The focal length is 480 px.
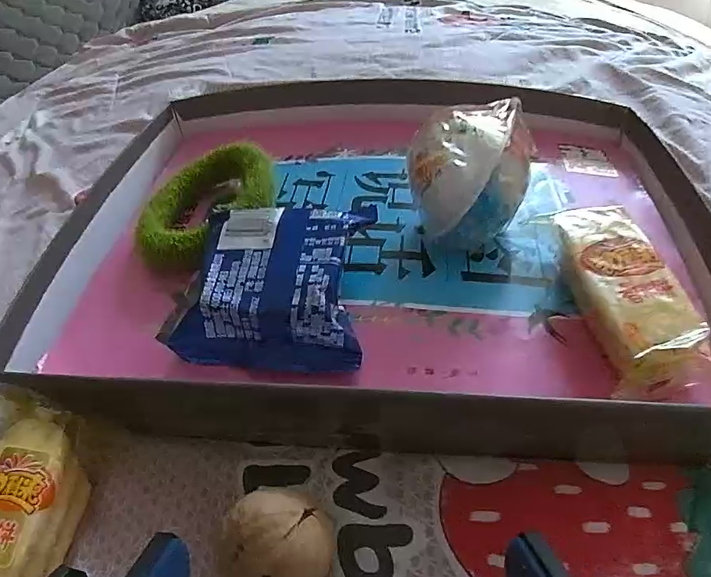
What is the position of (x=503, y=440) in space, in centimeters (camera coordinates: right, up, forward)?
(4.3, -4.3, 12.9)

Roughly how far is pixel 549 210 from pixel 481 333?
90 mm

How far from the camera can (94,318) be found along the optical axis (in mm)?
190

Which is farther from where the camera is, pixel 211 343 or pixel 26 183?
pixel 26 183

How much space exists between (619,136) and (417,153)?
0.17 meters

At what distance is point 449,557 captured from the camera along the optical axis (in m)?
0.11

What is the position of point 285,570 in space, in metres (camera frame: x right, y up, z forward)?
(-0.018, -0.068, 0.102)

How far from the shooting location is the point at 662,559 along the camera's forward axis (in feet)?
0.34

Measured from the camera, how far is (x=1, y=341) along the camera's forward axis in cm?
15.5

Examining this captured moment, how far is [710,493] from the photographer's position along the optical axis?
115 mm

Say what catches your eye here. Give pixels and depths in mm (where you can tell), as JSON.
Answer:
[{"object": "green fuzzy ring", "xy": [197, 207]}, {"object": "blue snack pack", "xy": [269, 289], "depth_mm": 159}, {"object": "brown walnut", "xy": [277, 545], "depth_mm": 103}, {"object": "round wrapped snack", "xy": [468, 175], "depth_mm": 169}, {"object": "box", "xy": [354, 422], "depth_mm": 130}]

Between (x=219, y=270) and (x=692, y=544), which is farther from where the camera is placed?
(x=219, y=270)

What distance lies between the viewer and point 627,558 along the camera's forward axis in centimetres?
10.5

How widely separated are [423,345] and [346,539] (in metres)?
0.07

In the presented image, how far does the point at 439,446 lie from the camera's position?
135mm

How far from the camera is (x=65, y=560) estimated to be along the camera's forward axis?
0.12 metres

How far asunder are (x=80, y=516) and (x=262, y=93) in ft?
0.85

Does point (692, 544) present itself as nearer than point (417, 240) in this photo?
Yes
